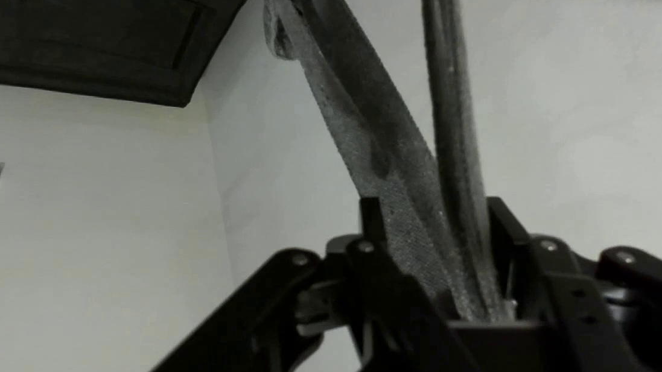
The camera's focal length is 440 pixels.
farther from camera (point (163, 315) vs point (306, 28)): point (163, 315)
farther from camera (point (655, 208) vs point (409, 195)): point (655, 208)
farther from camera (point (181, 100) vs point (417, 164)): point (181, 100)
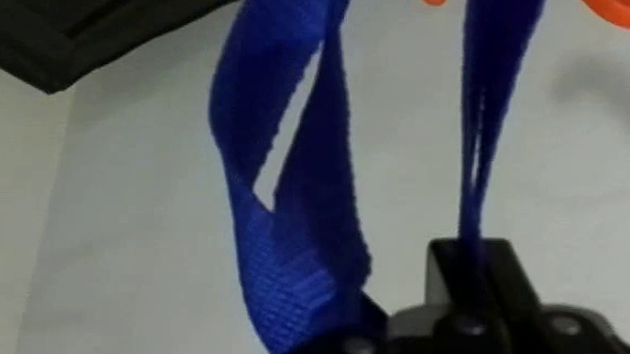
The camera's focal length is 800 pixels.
farther from camera (point (204, 78) vs the orange-tipped hook at (621, 3)): point (204, 78)
farther from camera (point (32, 39) vs point (561, 218)): point (32, 39)
farther from camera (point (340, 346) vs point (103, 3)): point (103, 3)
